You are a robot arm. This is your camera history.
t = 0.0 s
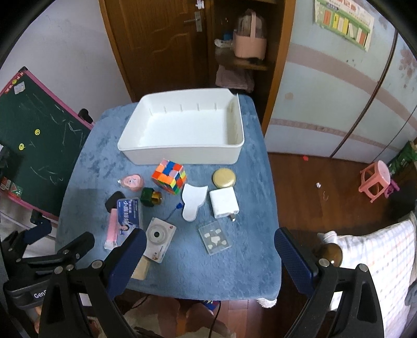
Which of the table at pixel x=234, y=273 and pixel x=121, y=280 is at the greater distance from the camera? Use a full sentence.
From the camera's viewpoint, the farther of the table at pixel x=234, y=273 and pixel x=121, y=280 is the table at pixel x=234, y=273.
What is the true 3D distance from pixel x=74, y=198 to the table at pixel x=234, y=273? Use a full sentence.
Going straight from pixel x=74, y=198 to the table at pixel x=234, y=273 covers 509 mm.
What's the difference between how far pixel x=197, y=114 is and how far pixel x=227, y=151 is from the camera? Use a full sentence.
Subtracting the depth of pixel x=227, y=151 from that of pixel x=197, y=114 gives 153 mm.
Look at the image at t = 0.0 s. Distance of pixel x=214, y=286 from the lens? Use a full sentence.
The distance from the camera to pixel x=214, y=286 is 275 mm.
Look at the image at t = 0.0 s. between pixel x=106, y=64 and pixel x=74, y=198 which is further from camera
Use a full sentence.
Checking pixel x=106, y=64 against pixel x=74, y=198, the farther from the camera turns out to be pixel x=106, y=64.
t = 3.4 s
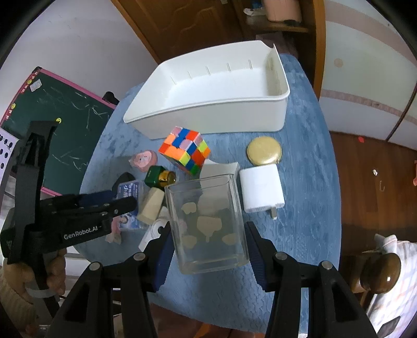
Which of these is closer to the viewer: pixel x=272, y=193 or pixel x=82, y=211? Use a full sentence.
Depth-wise, of pixel x=272, y=193 and pixel x=82, y=211, the nearer is pixel x=82, y=211.
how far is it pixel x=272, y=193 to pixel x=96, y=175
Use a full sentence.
A straight line from pixel x=272, y=193 to pixel x=96, y=175 would be 454 mm long.
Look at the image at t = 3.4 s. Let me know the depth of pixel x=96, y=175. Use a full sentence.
Seen from the camera, pixel x=96, y=175 lies at a depth of 379 mm.
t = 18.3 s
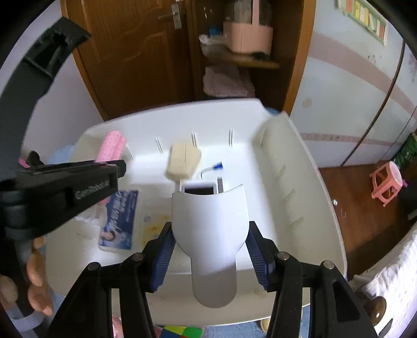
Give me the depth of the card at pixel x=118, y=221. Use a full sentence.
The card at pixel x=118, y=221 appears at a camera distance of 167 mm.
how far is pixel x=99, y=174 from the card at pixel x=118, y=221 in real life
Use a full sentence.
distance from the card at pixel x=118, y=221 to pixel x=99, y=174 is roughly 129 mm
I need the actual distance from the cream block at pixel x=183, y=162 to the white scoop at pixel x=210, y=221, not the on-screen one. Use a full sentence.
The direct distance between the cream block at pixel x=183, y=162 and the white scoop at pixel x=210, y=221 works out to 139 mm.
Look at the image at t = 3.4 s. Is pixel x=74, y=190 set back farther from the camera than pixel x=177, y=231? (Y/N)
Y
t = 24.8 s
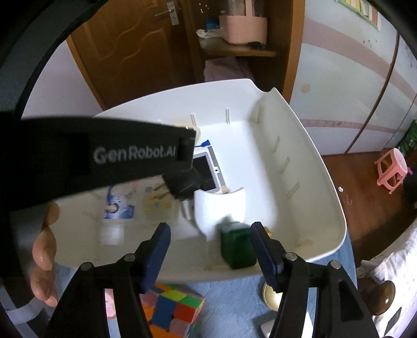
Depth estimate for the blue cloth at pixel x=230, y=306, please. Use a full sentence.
The camera is separated from the blue cloth at pixel x=230, y=306 by 140 mm.
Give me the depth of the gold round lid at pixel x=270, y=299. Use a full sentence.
The distance between the camera and the gold round lid at pixel x=270, y=299 comes out to 130 mm.
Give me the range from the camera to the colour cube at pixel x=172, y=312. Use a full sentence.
The range from the camera to the colour cube at pixel x=172, y=312 is 103 mm.
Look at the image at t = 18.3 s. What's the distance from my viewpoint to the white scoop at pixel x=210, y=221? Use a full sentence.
The distance between the lens and the white scoop at pixel x=210, y=221 is 94 mm.
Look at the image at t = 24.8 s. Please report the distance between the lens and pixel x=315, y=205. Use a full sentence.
The distance between the lens and pixel x=315, y=205 is 134 mm.
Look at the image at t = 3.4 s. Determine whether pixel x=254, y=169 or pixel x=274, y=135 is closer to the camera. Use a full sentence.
In the comparison between pixel x=254, y=169 and pixel x=274, y=135, the closer to the camera is pixel x=254, y=169.
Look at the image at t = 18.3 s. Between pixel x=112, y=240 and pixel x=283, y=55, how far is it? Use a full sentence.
The direct distance between pixel x=283, y=55 and pixel x=112, y=240 works out to 694 mm.
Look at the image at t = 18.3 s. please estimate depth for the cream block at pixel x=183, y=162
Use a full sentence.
The cream block at pixel x=183, y=162 lies at roughly 218 mm from the camera.
